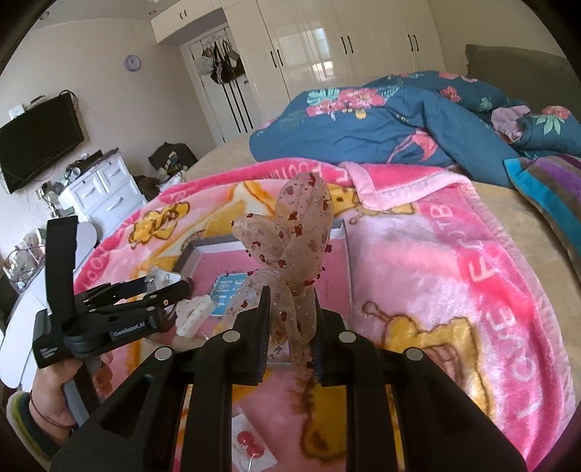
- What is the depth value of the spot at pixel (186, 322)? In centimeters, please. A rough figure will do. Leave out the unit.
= 28
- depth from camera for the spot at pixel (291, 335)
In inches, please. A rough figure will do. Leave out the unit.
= 5
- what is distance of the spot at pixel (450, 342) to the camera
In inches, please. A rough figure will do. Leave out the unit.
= 7
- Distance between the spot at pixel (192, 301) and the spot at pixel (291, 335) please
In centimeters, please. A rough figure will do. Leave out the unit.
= 24
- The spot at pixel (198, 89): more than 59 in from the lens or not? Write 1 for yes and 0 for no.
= 1
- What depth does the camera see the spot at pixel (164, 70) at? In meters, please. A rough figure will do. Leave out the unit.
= 1.92
